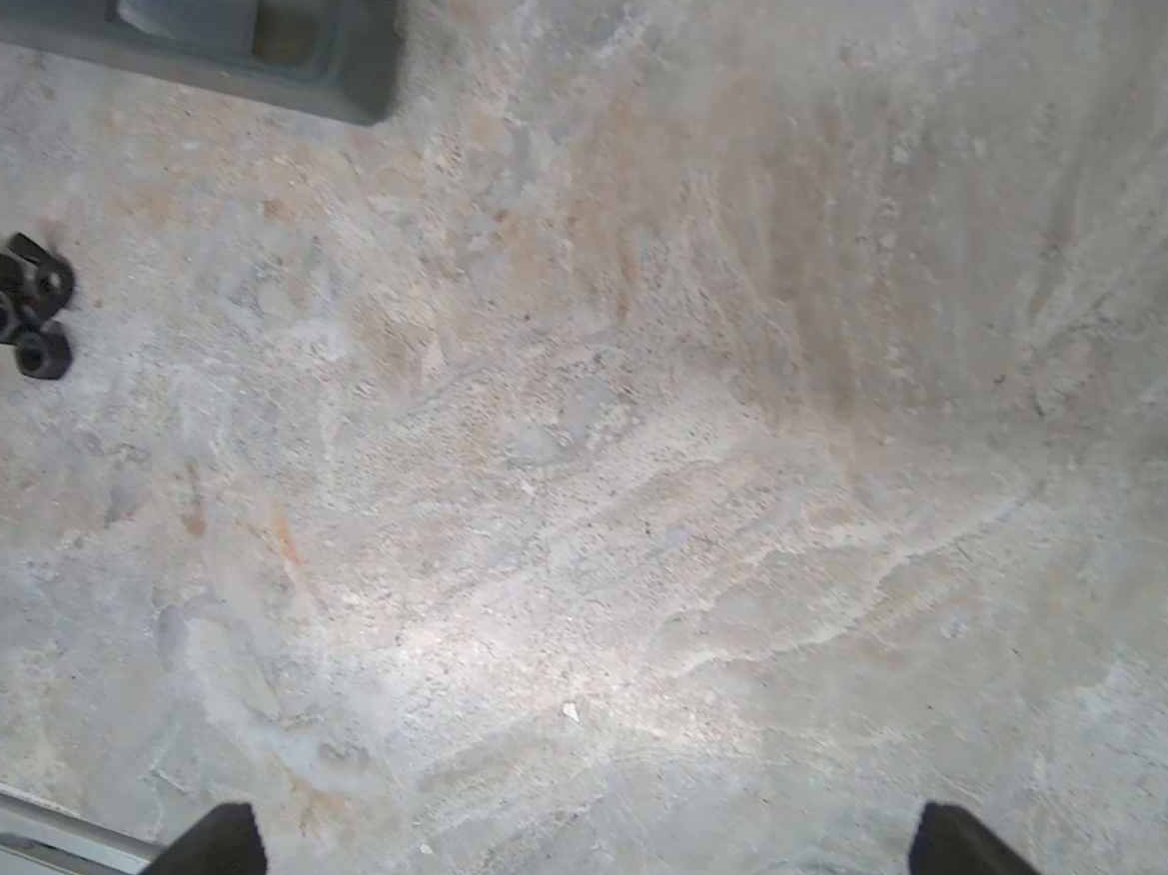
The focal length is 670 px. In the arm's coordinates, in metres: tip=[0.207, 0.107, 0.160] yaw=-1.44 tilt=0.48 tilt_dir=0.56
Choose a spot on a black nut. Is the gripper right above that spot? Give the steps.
Black nut: at (39, 346)
Spot straight below the gripper: (662, 592)
Gap right in the picture: about -0.258 m
Gap up in the picture: about 0.089 m
Picture right, in the arm's axes = (cos(yaw), sin(yaw)) = (cos(-1.44), sin(-1.44)) = (0.130, -0.991)
Picture up, in the arm's axes = (-sin(yaw), cos(yaw)) = (0.991, 0.130)
Move = gap right * picture right + gap up * picture up = -0.258 * (0.130, -0.991) + 0.089 * (0.991, 0.130) = (0.055, 0.267) m
New position = tip + move = (0.207, 0.107) + (0.055, 0.267) = (0.262, 0.374) m
Distance to move = sqrt(0.055^2 + 0.267^2) = 0.273 m
Lined up (within 0.02 m)? 0.273 >= 0.02, so no
